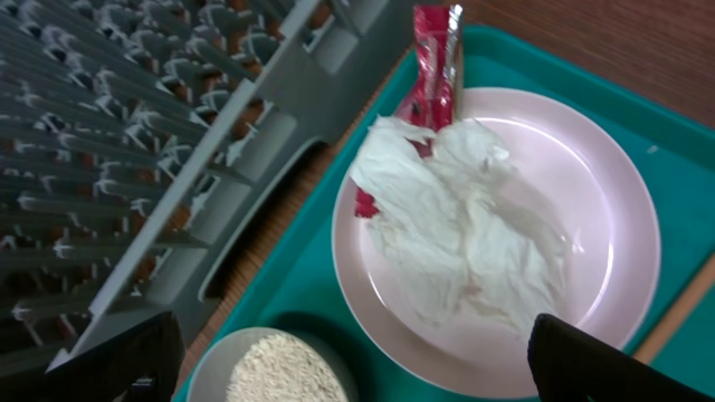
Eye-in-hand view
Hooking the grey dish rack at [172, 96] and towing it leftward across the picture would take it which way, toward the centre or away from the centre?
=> away from the centre
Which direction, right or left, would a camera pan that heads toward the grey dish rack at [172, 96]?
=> left
